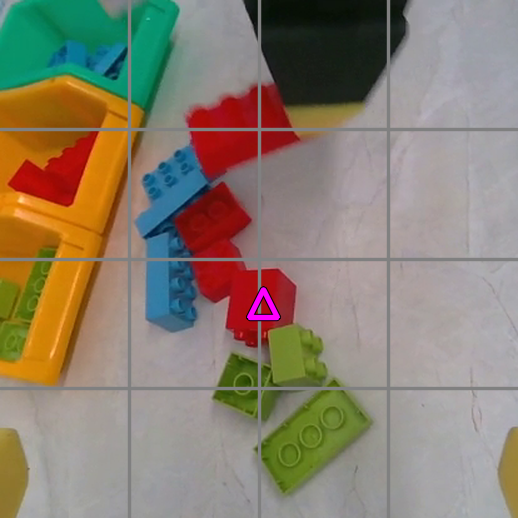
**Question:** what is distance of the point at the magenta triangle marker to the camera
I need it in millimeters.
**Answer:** Around 296 millimetres

